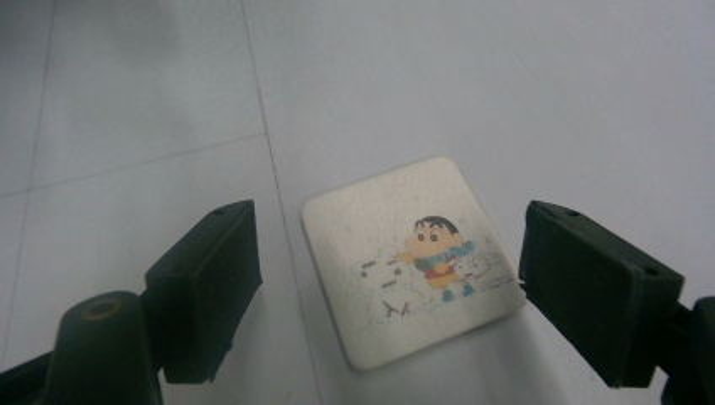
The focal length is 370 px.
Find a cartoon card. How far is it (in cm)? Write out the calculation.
Location: (415, 267)
Opposite edges: (326, 289), (492, 227)
Size in pixels = √((492 - 326)² + (289 - 227)²) = 177 px
Real size ≈ 5.7 cm
Distance from the camera = focal length · real size / size in pixels = 370 · 5.7 / 177 = 11.9 cm
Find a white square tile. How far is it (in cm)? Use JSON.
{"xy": [21, 120], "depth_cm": 15.1}
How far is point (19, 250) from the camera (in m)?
0.126
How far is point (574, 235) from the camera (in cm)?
7.6
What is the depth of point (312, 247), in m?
0.119
